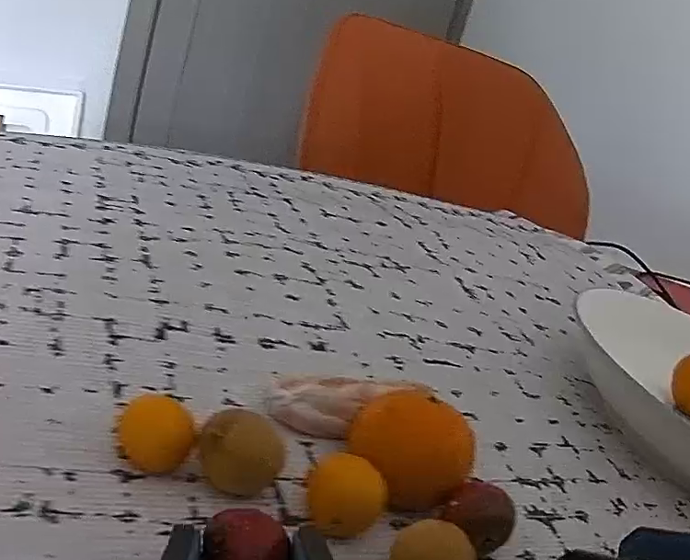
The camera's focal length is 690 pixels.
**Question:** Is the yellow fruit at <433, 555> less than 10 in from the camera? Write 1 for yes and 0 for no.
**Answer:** 1

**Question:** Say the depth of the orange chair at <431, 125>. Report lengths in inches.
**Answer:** 35.5 in.

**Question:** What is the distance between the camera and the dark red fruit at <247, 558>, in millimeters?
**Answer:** 130 mm.

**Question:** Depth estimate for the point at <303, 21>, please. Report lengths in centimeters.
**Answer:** 167.8 cm.

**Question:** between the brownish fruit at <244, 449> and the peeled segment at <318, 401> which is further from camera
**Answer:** The peeled segment.

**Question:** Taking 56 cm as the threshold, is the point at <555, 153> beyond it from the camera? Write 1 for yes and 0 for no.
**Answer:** 1

